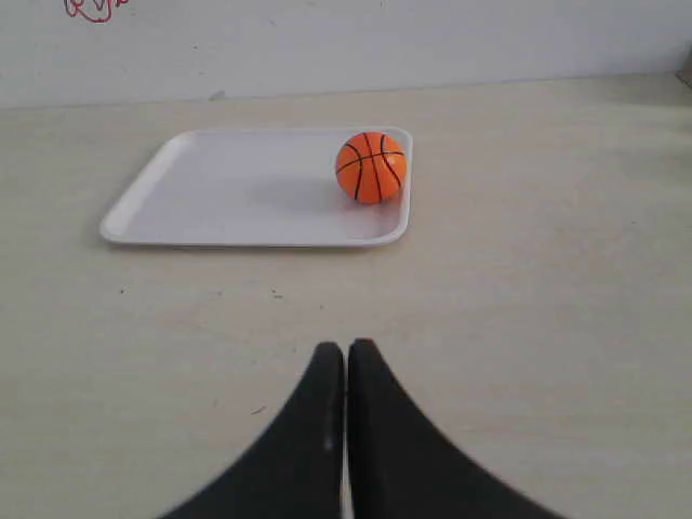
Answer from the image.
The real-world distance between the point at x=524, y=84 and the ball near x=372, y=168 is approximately 31.6 cm.
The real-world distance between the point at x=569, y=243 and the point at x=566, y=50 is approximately 32.4 cm.
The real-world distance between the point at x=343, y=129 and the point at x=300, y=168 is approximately 8.5 cm.
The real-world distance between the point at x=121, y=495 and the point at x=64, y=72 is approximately 57.2 cm.
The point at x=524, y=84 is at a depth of 64.0 cm.
